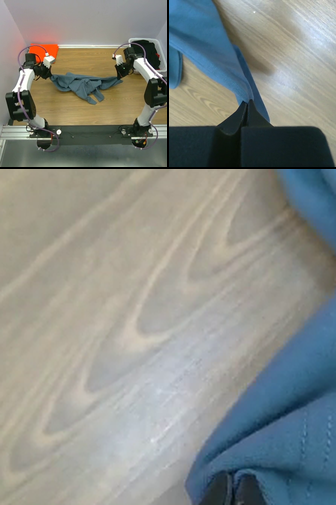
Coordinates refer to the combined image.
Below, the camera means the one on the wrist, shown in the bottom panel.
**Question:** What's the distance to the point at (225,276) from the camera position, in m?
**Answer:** 0.273 metres, roughly.

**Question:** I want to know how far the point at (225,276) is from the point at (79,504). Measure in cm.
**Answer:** Around 12.5 centimetres.

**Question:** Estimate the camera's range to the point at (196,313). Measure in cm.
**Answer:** It's about 27.4 centimetres away.

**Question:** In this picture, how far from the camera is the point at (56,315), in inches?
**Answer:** Looks like 11.1 inches.

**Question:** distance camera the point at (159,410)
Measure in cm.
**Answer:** The camera is 27.3 centimetres from the point at (159,410).

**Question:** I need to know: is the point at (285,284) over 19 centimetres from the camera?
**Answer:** Yes.

